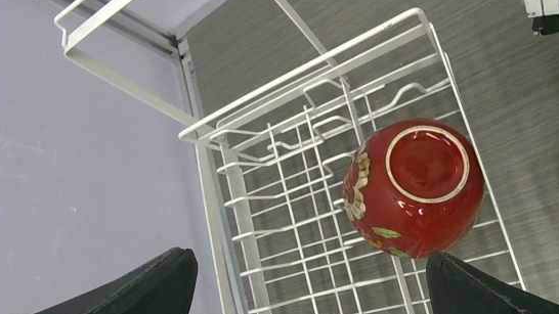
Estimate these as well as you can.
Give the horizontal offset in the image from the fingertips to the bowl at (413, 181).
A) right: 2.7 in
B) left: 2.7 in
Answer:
A)
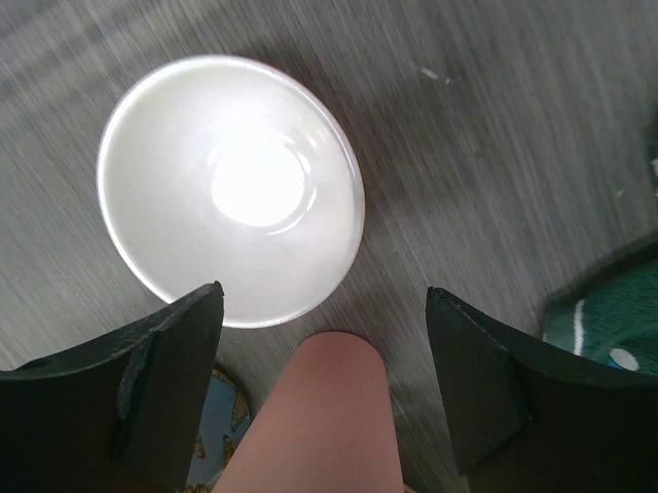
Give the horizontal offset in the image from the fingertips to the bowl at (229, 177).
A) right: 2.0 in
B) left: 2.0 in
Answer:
B)
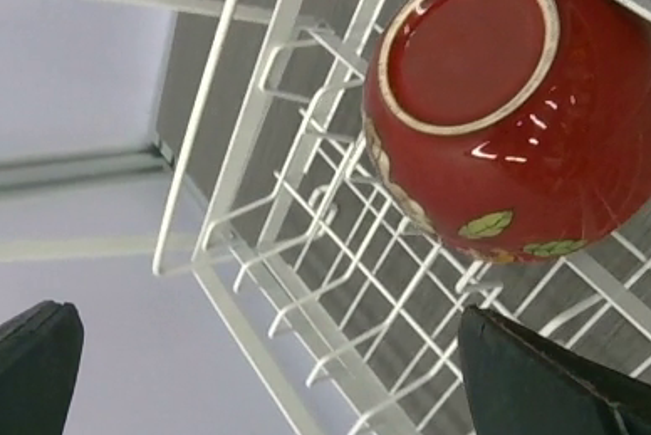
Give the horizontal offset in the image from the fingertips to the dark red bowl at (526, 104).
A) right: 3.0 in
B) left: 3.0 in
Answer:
A)
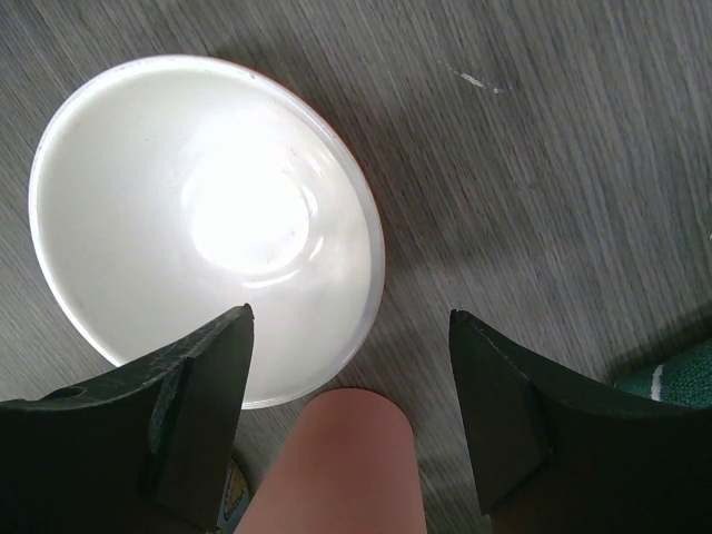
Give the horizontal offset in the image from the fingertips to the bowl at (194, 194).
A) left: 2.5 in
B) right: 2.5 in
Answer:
A)
